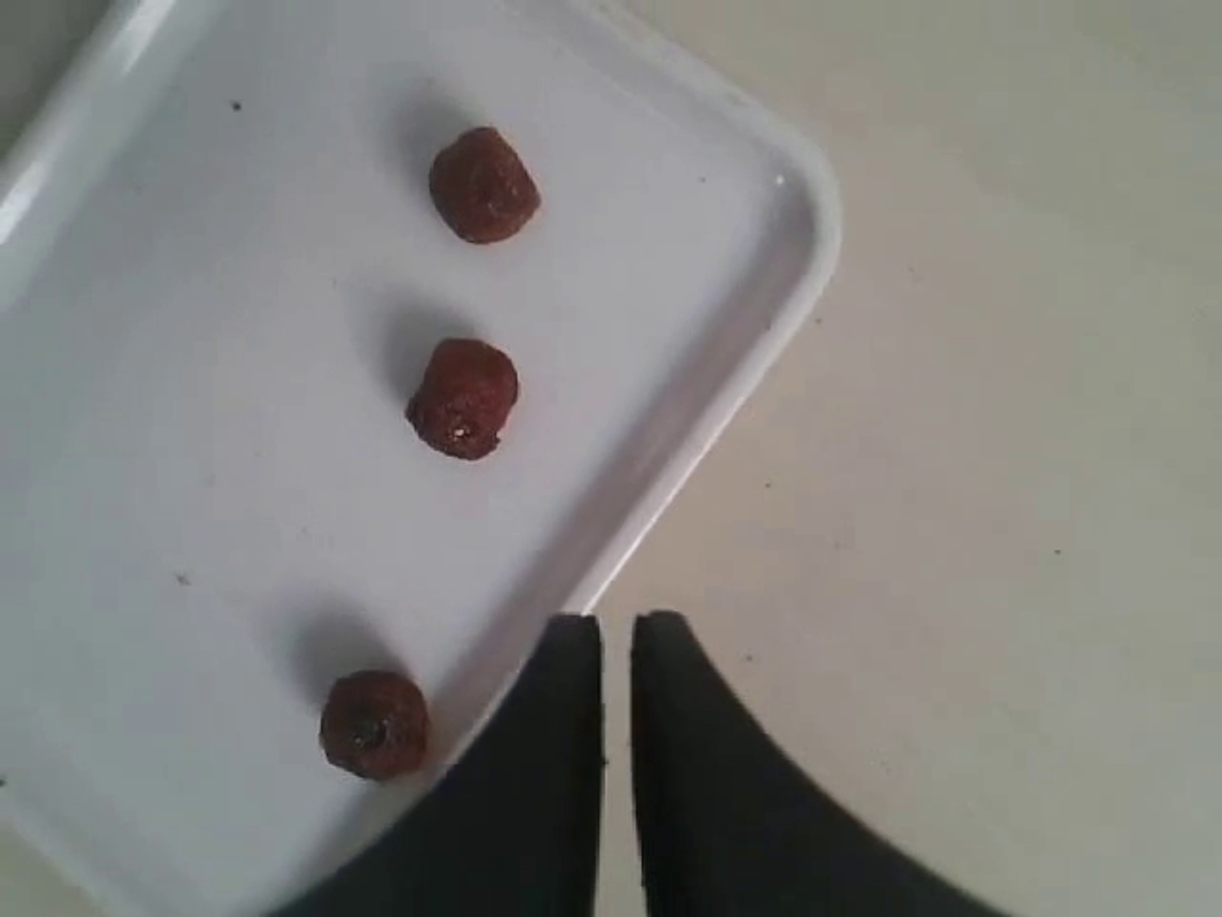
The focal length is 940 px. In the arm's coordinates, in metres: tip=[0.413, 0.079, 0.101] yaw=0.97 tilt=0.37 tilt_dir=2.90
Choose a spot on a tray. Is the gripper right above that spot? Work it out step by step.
Tray: at (231, 530)
Going straight down, the gripper lands at: (666, 548)
Gap right in the image ≈ -0.113 m
Gap up in the image ≈ 0.001 m
Image right, in the arm's axes = (cos(yaw), sin(yaw)) = (cos(0.97), sin(0.97)) = (0.565, 0.825)
Image up, in the arm's axes = (-sin(yaw), cos(yaw)) = (-0.825, 0.565)
Move = gap right * image right + gap up * image up = -0.113 * (0.565, 0.825) + 0.001 * (-0.825, 0.565) = (-0.065, -0.093) m
Target = tip + move = (0.413, 0.079) + (-0.065, -0.093) = (0.348, -0.014) m
Distance to move = sqrt((-0.065)^2 + (-0.093)^2) = 0.113 m
Lined up (within 0.02 m)? 0.113 >= 0.02, so no
